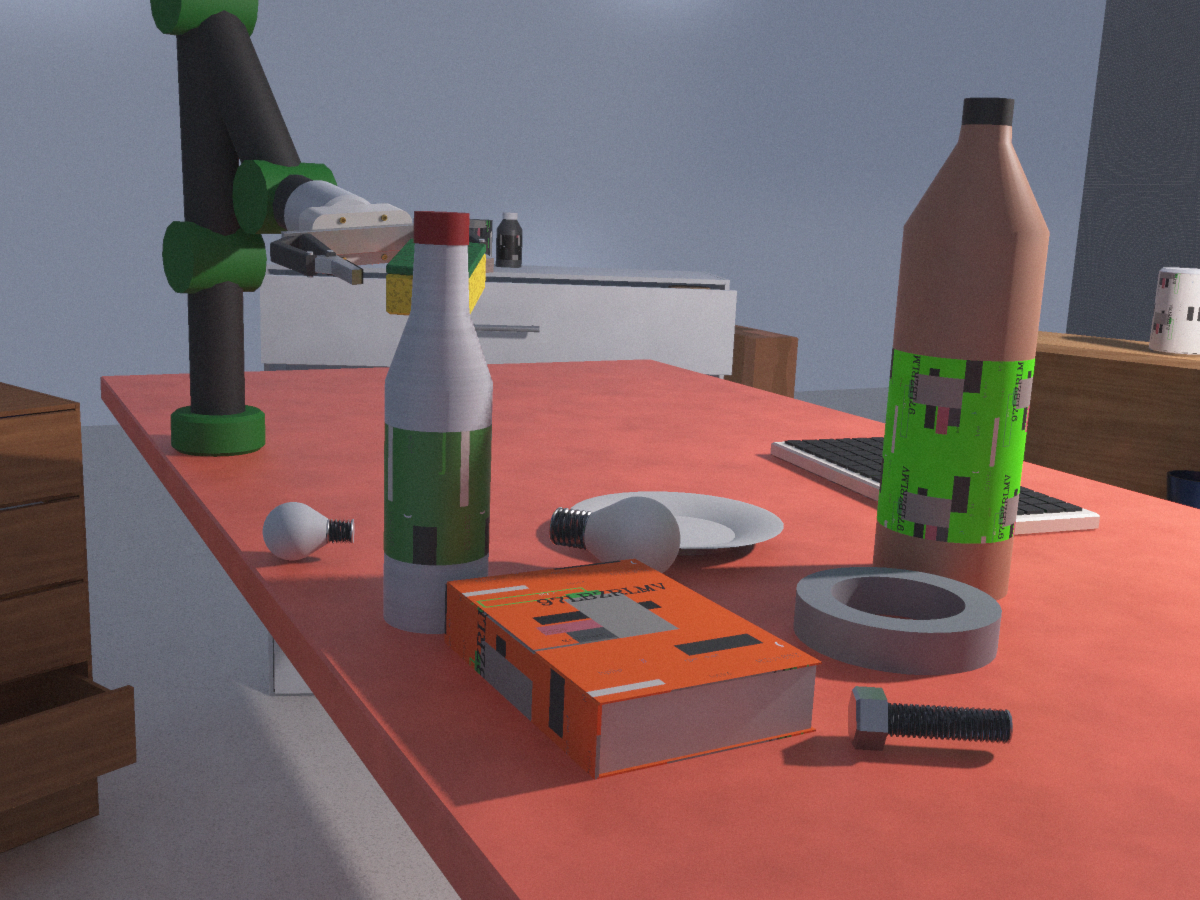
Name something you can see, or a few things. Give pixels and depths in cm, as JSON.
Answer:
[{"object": "book", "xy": [628, 664], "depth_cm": 55.6}, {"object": "bottle", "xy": [963, 361], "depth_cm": 73.9}]

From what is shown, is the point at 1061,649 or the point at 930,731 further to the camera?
the point at 1061,649

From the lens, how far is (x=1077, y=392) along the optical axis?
179.3 cm

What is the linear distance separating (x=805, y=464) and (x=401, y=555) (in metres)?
0.546

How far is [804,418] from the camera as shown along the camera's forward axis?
140.3 centimetres

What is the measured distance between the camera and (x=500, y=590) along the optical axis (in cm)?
65.0

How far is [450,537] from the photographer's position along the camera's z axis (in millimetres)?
670

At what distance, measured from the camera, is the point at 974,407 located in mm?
743

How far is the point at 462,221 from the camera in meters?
0.654

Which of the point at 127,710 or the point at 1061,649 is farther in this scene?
the point at 127,710

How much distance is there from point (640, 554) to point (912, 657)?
186 mm

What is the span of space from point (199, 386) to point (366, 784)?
115.1 cm

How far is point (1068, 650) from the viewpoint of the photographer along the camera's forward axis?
0.697 metres

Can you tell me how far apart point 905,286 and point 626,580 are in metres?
0.264

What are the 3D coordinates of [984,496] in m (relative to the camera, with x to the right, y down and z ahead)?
(0.239, 0.029, 0.756)

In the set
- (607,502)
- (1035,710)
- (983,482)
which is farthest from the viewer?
(607,502)

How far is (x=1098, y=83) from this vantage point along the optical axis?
5.264 meters

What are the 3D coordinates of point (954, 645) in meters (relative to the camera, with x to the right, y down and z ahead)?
(0.190, 0.105, 0.650)
